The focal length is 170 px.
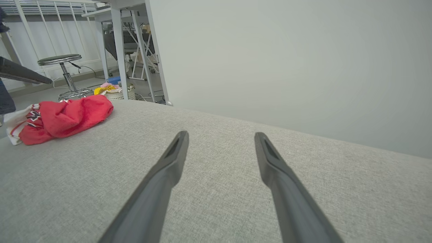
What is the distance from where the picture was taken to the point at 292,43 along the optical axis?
1.424 feet

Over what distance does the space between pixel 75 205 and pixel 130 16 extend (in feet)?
4.86

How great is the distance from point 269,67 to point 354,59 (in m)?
0.20

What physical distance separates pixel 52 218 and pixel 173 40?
24.72 inches

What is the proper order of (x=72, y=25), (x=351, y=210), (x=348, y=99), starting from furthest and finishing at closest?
(x=72, y=25), (x=348, y=99), (x=351, y=210)

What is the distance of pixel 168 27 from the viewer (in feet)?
2.04

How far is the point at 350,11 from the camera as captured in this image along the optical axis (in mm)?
347

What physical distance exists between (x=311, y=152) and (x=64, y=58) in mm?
1903

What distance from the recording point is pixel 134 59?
8.299 ft

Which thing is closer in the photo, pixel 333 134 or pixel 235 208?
pixel 235 208

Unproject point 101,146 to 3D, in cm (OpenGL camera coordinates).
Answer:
(-19.0, -4.3, -27.5)

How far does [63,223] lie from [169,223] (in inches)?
4.35

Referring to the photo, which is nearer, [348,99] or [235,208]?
[235,208]

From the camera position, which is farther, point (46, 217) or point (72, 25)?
point (72, 25)

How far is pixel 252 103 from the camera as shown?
0.57 meters

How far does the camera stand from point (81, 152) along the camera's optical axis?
26.4 cm

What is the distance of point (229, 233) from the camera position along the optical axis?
0.466ft

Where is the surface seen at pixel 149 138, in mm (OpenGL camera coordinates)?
(-113, -31, -286)

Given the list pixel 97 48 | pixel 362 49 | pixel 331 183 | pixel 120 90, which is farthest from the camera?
pixel 97 48

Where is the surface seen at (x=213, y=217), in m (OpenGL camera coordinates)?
(-0.002, -0.092, -0.156)

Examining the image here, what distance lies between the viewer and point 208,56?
58.4 cm

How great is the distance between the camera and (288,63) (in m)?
0.46

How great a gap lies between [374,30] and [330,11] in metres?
0.10
